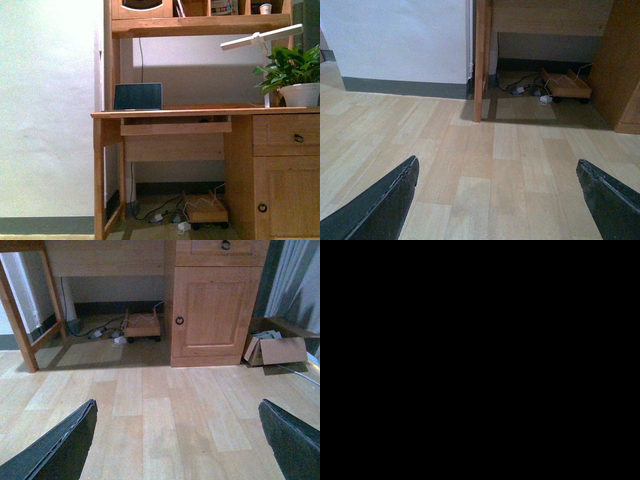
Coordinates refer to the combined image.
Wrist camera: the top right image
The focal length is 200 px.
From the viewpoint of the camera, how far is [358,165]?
2.620ft

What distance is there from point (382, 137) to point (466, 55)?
1.997ft

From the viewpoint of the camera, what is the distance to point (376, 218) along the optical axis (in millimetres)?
67

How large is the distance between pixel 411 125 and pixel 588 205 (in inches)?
41.23

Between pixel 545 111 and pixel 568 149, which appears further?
pixel 545 111

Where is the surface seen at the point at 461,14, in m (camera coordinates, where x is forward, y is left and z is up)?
(0.995, 0.093, 0.545)

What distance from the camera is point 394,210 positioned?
7.8cm

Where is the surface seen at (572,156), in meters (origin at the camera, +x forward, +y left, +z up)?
(0.886, -0.415, -0.151)

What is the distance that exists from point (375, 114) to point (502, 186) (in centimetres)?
83.3

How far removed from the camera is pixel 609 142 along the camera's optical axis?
3.261 feet

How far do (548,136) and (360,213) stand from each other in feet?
3.38

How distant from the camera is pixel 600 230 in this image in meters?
0.08

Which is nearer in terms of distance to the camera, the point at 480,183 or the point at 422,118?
the point at 480,183

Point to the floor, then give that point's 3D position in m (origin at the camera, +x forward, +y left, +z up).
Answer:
(485, 164), at (0.828, -0.024, -0.174)

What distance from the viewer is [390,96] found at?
1333 millimetres

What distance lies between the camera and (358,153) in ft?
2.81

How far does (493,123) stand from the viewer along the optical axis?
1100 millimetres
